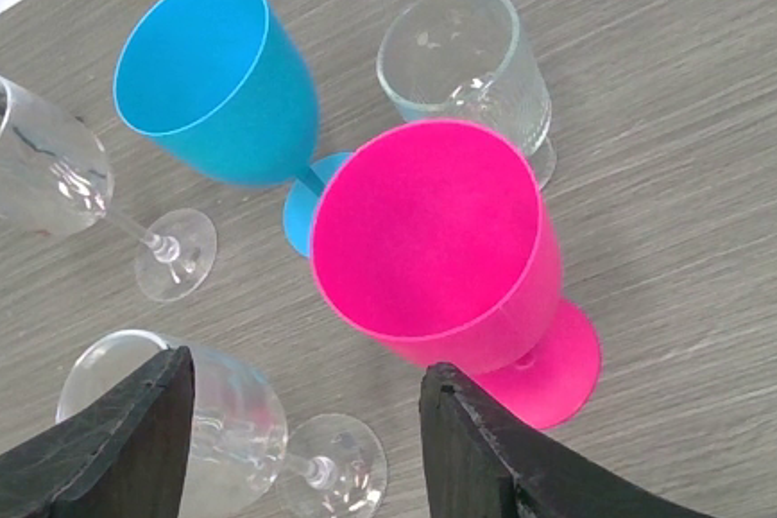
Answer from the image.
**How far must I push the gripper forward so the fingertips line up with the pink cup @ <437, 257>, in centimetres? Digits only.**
13.8

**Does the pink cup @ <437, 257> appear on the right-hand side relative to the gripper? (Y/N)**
Y.

